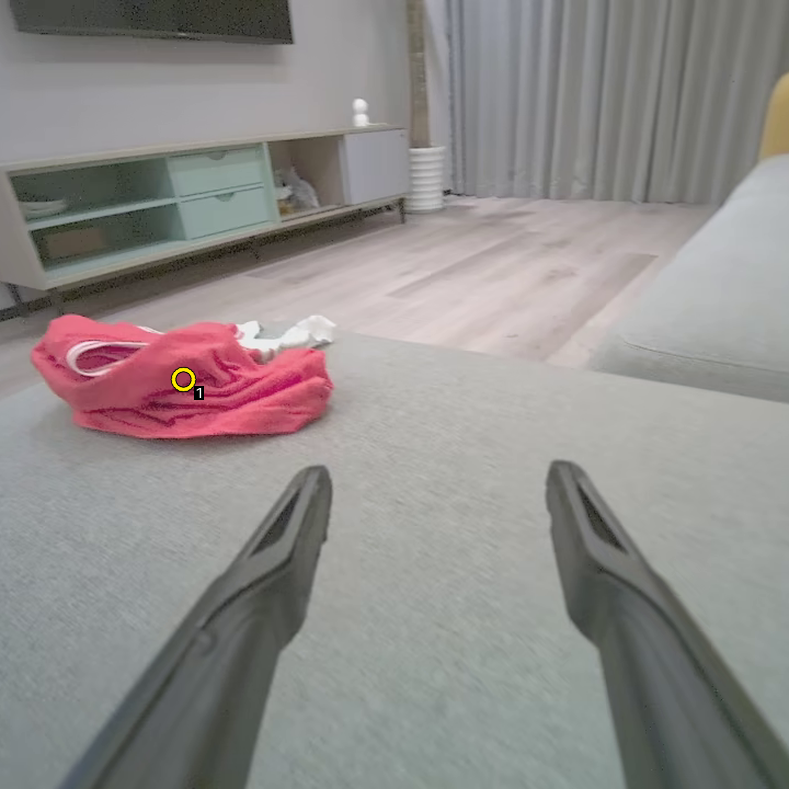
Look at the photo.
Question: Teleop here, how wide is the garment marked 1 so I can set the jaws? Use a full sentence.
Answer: The garment marked 1 is roughly 0.073m across.

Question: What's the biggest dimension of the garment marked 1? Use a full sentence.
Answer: Judging from the image, the garment marked 1 is about 0.197m long.

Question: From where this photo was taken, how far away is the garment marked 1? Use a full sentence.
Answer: In camera coordinates, the garment marked 1 has a depth of 0.356m.

